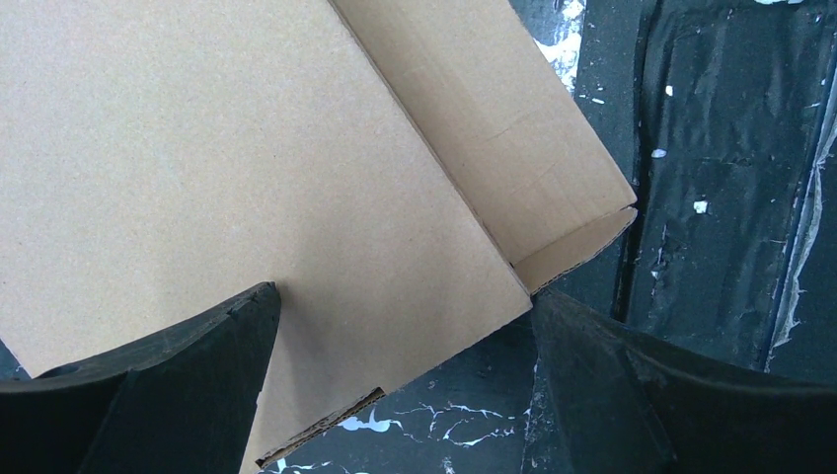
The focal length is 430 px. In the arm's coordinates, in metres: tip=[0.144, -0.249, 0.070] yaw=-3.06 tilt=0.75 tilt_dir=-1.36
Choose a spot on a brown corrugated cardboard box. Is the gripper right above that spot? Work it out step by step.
Brown corrugated cardboard box: at (222, 152)
Where the gripper would land: (403, 291)
Offset right in the picture ≈ -0.060 m
Offset up in the picture ≈ 0.047 m
Picture right, in the arm's axes = (cos(yaw), sin(yaw)) = (cos(-3.06), sin(-3.06)) = (-0.997, -0.082)
Picture up, in the arm's axes = (-sin(yaw), cos(yaw)) = (0.082, -0.997)
Move = offset right · picture right + offset up · picture up = -0.060 · (-0.997, -0.082) + 0.047 · (0.082, -0.997) = (0.064, -0.042) m
Target = tip + move = (0.144, -0.249) + (0.064, -0.042) = (0.208, -0.291) m
Length of the move = √(0.064² + (-0.042)²) = 0.077 m
Lined up (within 0.02 m)? 0.077 ≥ 0.02, so no
